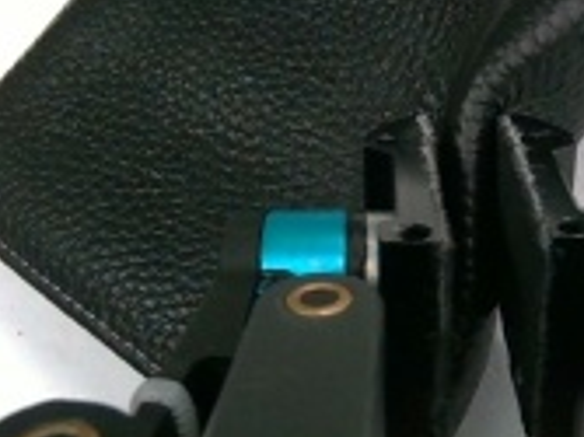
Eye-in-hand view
**When you look at this photo, can you tell me which of the two, the surface at (582, 298) or the black leather wallet seen at (257, 29), is positioned farther away from the camera that took it? Format: JSON**
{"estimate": "black leather wallet seen at (257, 29)"}

**How far does the surface at (250, 117) lie from the point of view of this shot? Use m. Format: JSON**
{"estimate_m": 0.120}

**Which has more distance from the camera: the surface at (120, 19) or the surface at (480, 124)? Format: JSON**
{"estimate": "surface at (120, 19)"}

**Which has the larger depth value, the surface at (124, 166) or the surface at (582, 33)? Format: JSON**
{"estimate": "surface at (124, 166)"}

**Could you estimate how far the surface at (351, 117) is from the camera? Use m. Format: JSON**
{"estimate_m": 0.112}

